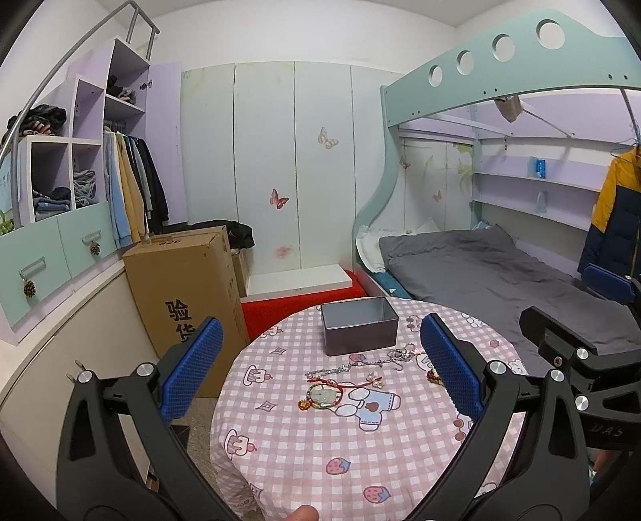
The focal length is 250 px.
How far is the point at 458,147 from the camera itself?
171.8 cm

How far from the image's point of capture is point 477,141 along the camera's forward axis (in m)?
1.702

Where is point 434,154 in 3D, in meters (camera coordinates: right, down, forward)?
(0.879, -0.721, 1.698)

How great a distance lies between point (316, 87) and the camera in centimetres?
140.5

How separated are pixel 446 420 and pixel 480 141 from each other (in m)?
2.214

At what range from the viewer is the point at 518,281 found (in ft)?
3.175

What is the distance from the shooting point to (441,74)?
0.949 meters

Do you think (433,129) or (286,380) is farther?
(433,129)

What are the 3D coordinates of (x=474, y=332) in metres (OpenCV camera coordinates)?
(0.340, 0.190, 0.452)

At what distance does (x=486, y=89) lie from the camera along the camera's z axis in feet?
2.132

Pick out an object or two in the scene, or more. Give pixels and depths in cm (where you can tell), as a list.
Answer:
- white board (300, 280): 154.5 cm
- red-cord jade pendant (323, 394)
- grey metal box (359, 326): 43.0 cm
- tall cardboard box (188, 288): 87.7 cm
- pink checked cloth (361, 433): 27.2 cm

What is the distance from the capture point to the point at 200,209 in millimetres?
1463

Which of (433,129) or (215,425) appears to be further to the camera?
(433,129)

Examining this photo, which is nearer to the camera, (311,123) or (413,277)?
(413,277)

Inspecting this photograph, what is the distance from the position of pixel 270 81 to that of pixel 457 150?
5.055ft

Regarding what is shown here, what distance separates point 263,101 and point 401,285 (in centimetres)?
140.1

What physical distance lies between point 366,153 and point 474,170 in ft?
3.404

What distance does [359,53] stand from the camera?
138.6 cm
